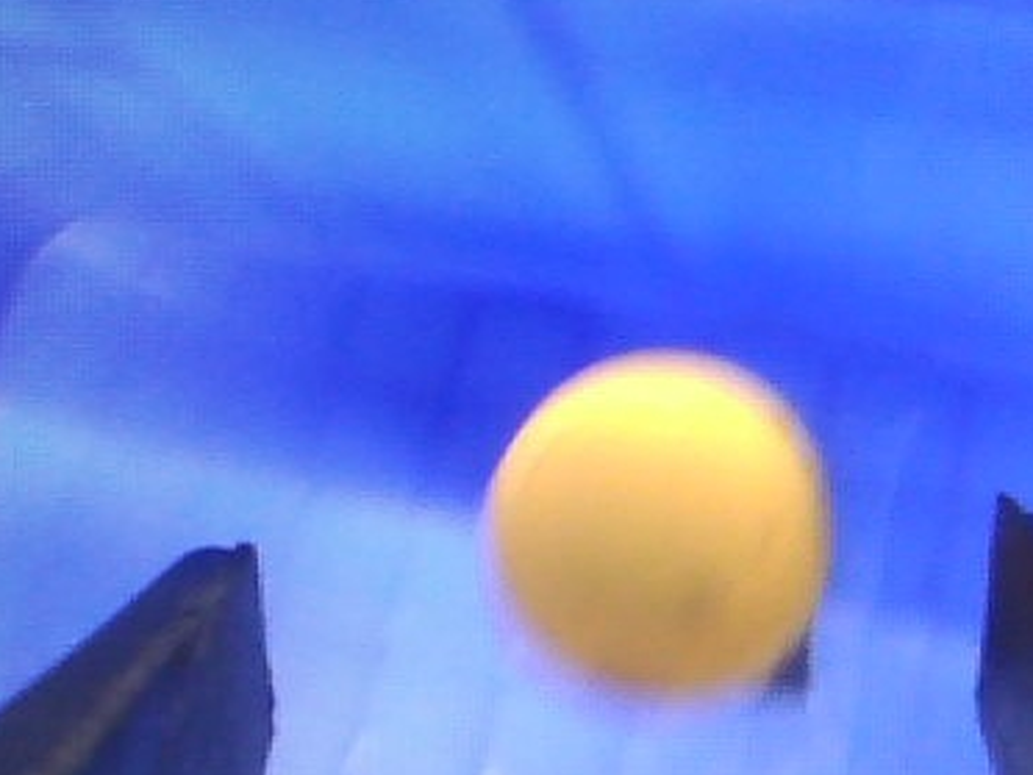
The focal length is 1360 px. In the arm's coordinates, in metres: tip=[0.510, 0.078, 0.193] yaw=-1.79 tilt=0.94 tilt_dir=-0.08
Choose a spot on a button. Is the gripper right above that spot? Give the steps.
Button: pixel (662, 520)
Spot straight below the gripper: (662, 693)
Gap right in the image ≈ 0.002 m
Gap up in the image ≈ 0.016 m
Image right, in the arm's axes = (cos(yaw), sin(yaw)) = (cos(-1.79), sin(-1.79)) = (-0.217, -0.976)
Image up, in the arm's axes = (-sin(yaw), cos(yaw)) = (0.976, -0.217)
Move = gap right * image right + gap up * image up = 0.002 * (-0.217, -0.976) + 0.016 * (0.976, -0.217) = (0.015, -0.005) m
Target = tip + move = (0.510, 0.078) + (0.015, -0.005) = (0.525, 0.073) m
Length of the move = sqrt(0.015^2 + (-0.005)^2) = 0.016 m
Lined up (within 0.02 m)? 0.016 < 0.02, so yes
